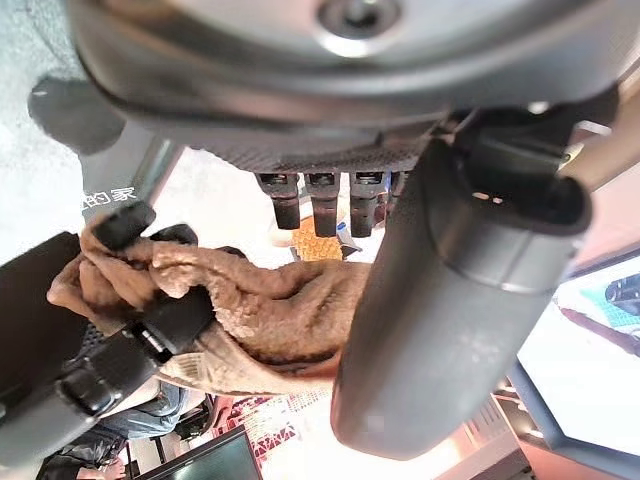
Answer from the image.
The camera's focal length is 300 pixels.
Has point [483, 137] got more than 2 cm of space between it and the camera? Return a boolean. True
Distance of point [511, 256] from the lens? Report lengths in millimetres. 53
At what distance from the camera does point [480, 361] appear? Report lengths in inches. 2.8
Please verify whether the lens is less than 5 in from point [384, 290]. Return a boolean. True
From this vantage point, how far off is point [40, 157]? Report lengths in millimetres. 683
